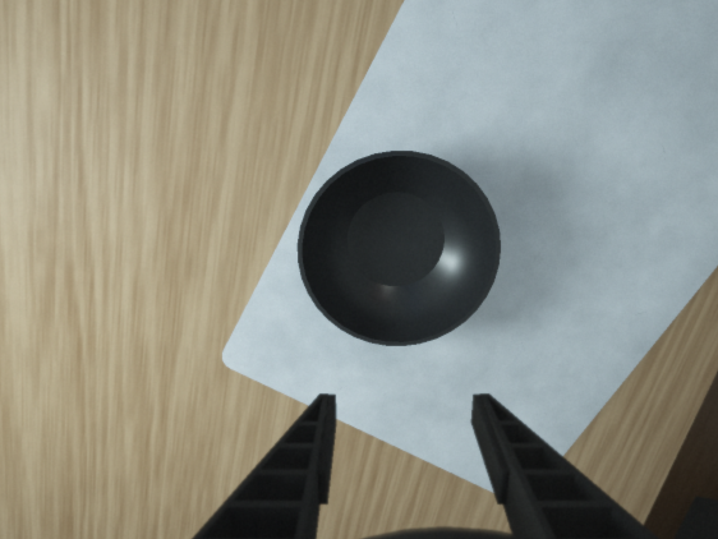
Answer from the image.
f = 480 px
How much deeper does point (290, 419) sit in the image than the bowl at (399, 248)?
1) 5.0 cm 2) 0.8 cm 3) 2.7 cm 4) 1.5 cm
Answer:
1
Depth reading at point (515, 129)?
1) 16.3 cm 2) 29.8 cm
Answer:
2
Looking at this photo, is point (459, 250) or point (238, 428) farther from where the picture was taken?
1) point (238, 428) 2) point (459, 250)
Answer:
1
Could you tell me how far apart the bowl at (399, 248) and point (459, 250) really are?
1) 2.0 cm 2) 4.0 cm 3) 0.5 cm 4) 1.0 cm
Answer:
2
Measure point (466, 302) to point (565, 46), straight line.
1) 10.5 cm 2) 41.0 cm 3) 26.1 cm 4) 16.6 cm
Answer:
4
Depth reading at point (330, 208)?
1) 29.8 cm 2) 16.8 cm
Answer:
1
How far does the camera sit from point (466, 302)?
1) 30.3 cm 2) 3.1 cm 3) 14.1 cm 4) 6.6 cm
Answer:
1
